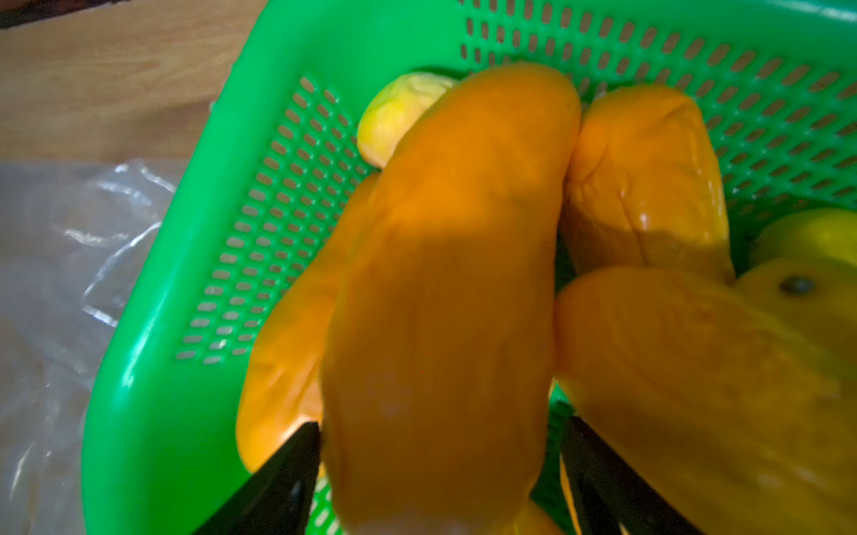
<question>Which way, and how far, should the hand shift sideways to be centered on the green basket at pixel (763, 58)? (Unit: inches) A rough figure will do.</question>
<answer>right: 4</answer>
